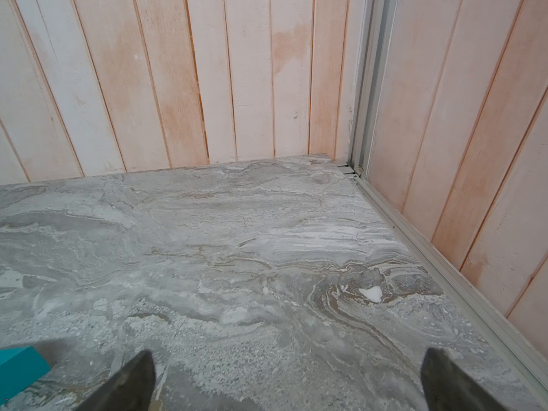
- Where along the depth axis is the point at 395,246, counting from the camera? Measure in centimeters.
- 30.8 centimeters
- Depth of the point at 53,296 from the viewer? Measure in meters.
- 0.270 meters
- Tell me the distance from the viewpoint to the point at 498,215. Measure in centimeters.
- 27.3 centimeters
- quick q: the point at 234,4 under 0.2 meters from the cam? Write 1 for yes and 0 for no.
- 0
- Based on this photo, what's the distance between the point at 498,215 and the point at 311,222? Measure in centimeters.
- 20.5 centimeters
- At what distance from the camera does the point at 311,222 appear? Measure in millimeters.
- 353 millimeters
